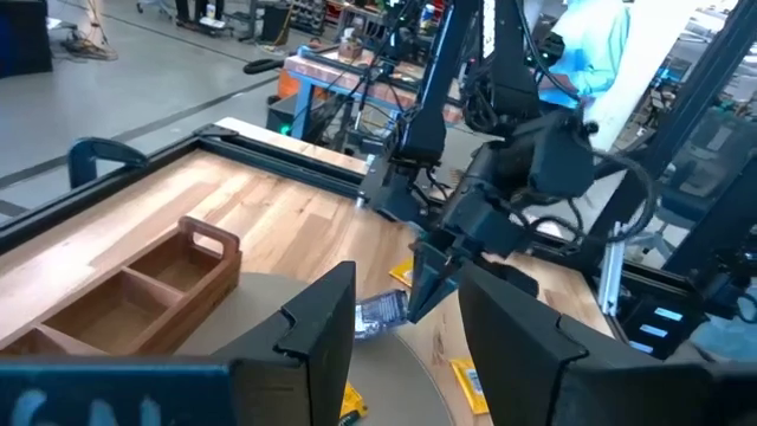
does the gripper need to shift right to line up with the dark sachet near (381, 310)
No
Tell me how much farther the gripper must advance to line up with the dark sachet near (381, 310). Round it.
The dark sachet near (381, 310) is 25 cm ahead.
